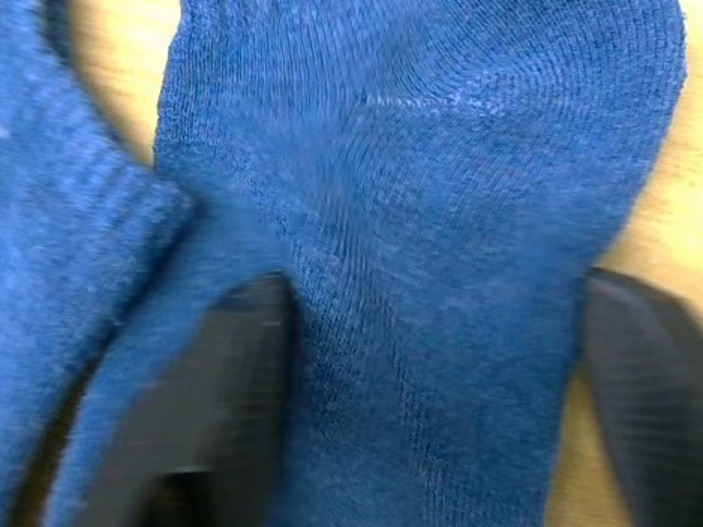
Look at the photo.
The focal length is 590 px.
i need the depth for the outermost blue sock @ (421, 213)
Answer in centimetres. A rough figure will do. Digits only.
=> 10
Can you tell how far pixel (158, 77) is from the camera in centimetres? A rough figure will do. Digits only.
=> 12
please estimate depth for pixel (308, 488)
Answer in centimetres. A rough figure will do. Digits only.
=> 9
If you measured straight from the outermost blue sock @ (421, 213) to pixel (158, 77) with a ruler, what would you get in centimetres? A rough figure will do. Digits only.
=> 6
